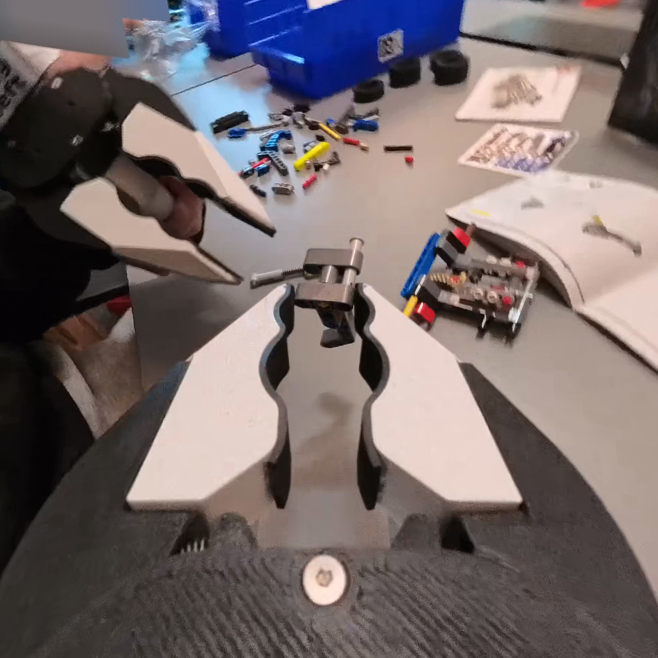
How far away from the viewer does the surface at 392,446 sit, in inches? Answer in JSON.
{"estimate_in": 3}

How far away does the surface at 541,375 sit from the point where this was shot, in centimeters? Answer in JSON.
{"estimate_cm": 20}

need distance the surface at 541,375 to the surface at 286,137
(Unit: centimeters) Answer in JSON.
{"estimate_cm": 41}

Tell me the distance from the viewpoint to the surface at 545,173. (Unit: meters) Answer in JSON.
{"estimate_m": 0.32}

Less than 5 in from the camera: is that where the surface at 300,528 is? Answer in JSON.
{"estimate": false}

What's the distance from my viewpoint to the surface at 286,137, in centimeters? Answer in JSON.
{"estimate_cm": 47}

